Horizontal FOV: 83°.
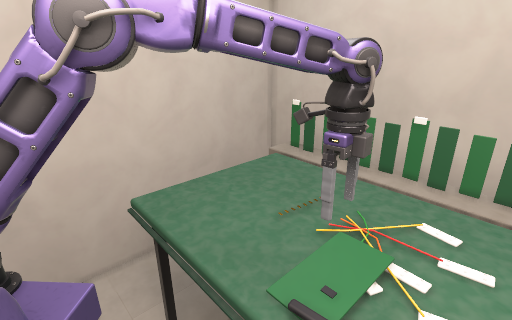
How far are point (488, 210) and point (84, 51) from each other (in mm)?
1389

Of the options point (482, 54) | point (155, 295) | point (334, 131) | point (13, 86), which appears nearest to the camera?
point (13, 86)

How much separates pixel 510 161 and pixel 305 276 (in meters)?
0.952

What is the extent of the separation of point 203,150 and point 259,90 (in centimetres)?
70.7

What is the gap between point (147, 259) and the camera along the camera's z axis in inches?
79.78

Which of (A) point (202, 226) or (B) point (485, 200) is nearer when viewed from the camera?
(A) point (202, 226)

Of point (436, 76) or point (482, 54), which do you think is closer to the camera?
point (482, 54)

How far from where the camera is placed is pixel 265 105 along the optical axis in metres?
2.516

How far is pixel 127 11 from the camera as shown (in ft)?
0.946

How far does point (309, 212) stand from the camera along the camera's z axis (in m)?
1.111

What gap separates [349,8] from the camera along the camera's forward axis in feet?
6.036

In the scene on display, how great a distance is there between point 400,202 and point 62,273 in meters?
1.914

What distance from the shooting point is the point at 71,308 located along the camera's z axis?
497 mm

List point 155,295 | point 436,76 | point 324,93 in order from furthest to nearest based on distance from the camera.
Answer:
1. point 324,93
2. point 155,295
3. point 436,76

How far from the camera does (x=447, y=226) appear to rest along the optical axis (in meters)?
1.016

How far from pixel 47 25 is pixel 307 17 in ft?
6.876

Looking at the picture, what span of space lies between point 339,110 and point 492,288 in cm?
70.5

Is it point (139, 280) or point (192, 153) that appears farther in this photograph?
point (192, 153)

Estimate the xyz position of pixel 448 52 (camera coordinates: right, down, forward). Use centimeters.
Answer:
(100.9, -56.3, 150.8)

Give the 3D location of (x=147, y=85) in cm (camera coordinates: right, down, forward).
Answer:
(-67.5, -46.3, 179.0)

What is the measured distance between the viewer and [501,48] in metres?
1.352

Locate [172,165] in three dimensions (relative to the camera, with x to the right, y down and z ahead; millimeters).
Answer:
(-595, 39, 2051)

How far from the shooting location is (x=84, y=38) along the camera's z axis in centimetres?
28.7
